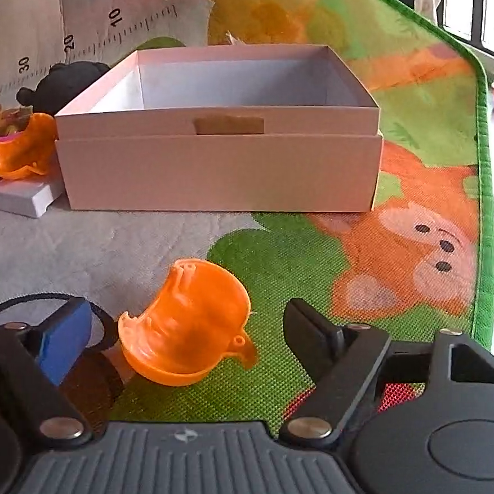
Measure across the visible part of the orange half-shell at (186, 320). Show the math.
True span ≈ 4.5 cm
Edge pixels: (119, 341), (250, 302)
Span in the image = sqrt((250 - 119)^2 + (341 - 302)^2) = 137 px
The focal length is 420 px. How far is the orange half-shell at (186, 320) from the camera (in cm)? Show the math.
Distance from the camera = focal length * true span / span in the image = 420 * 4.5 / 137 = 13.8 cm
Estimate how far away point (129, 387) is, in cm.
15.9
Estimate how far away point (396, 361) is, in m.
0.080
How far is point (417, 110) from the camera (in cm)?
36.5
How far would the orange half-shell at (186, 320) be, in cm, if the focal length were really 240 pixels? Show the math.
Distance from the camera = focal length * true span / span in the image = 240 * 4.5 / 137 = 7.9 cm
